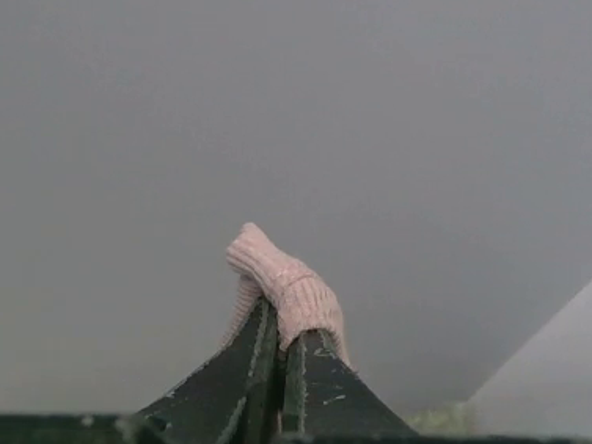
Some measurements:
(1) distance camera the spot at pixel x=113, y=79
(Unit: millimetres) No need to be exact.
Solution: 359 millimetres.
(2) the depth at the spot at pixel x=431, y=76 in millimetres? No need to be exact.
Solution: 457 millimetres.
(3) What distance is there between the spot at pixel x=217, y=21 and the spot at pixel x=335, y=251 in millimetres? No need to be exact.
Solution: 257 millimetres.
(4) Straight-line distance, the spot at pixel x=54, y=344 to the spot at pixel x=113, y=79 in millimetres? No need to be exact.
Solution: 243 millimetres.
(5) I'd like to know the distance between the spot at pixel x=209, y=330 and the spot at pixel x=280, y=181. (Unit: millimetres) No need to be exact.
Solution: 176 millimetres.
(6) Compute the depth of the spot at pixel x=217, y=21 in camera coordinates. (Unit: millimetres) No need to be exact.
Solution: 361 millimetres.
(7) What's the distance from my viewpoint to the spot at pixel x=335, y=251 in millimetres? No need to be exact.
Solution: 558 millimetres.
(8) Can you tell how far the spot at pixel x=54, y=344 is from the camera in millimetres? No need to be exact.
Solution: 495 millimetres.
